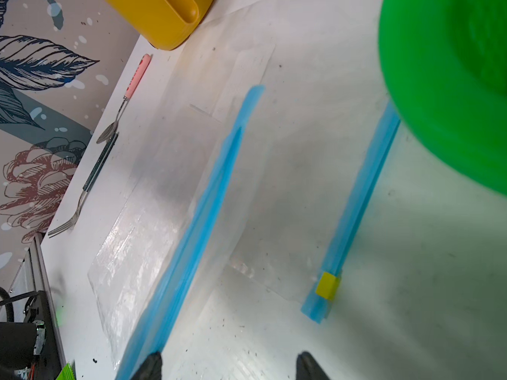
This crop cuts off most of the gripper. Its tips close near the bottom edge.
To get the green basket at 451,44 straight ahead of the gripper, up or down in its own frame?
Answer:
Up
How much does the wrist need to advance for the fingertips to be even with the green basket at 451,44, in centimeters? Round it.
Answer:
Around 2 cm
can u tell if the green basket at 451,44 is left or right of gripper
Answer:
Right
